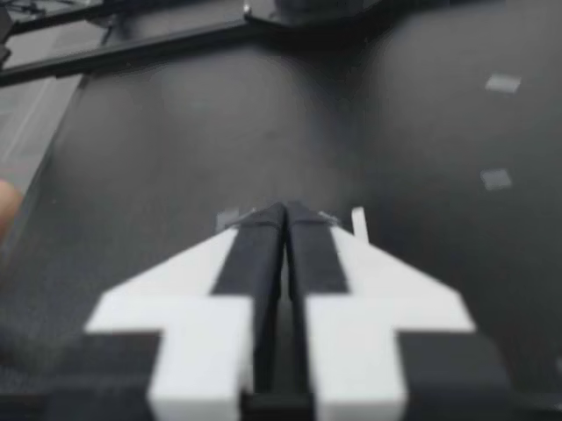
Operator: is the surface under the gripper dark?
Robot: Yes, it's a dark, nearly black surface.
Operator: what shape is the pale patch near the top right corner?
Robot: It's a small four-sided patch, roughly a slanted rectangle.
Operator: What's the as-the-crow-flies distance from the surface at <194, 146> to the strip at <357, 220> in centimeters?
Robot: 19.9
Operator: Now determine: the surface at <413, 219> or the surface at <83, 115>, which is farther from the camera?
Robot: surface at <83, 115>
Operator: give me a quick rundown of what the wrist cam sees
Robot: A black-and-white checkered gripper reaches over a dark surface from the bottom of the view. There are a few small pale patches on the surface, plus a thin white piece just beyond the gripper tips. A dark bar runs along the top, and a bit of something skin-toned shows at the left edge.
